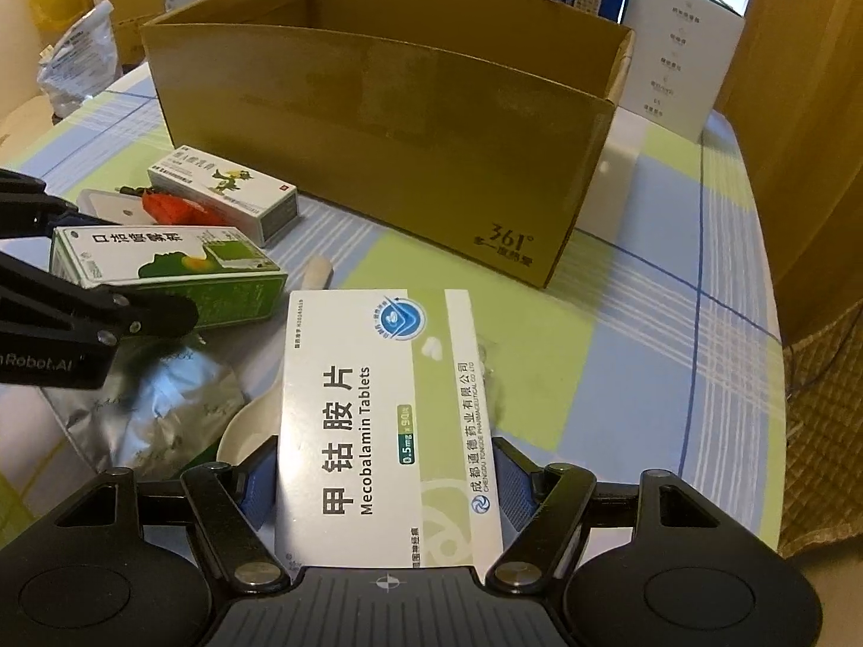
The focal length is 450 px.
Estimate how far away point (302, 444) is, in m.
0.127
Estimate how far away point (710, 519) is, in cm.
6.3
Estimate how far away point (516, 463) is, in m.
0.114
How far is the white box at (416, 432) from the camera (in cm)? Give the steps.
Physical span: about 6.3 cm
Opposite edges: (280, 428), (490, 435)
Span in the image = sqrt((490 - 280)^2 + (435 - 428)^2) = 210 px
Depth = focal length * physical span / span in the image = 450 * 6.3 / 210 = 13.5 cm
